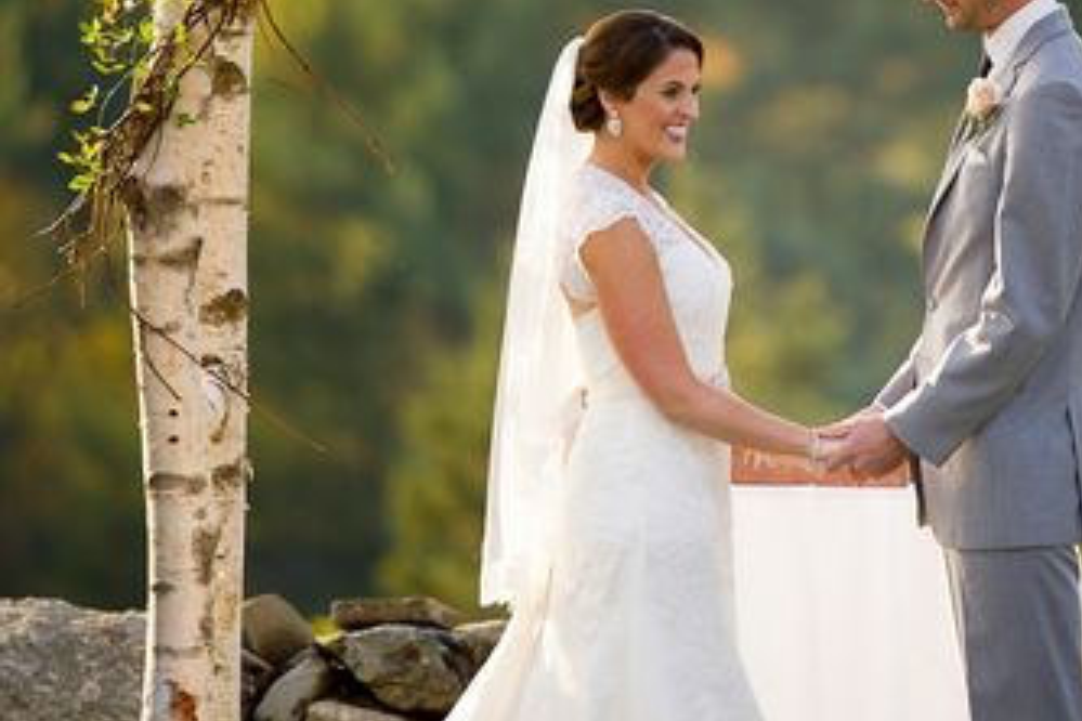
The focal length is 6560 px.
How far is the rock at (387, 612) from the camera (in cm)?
1818.7
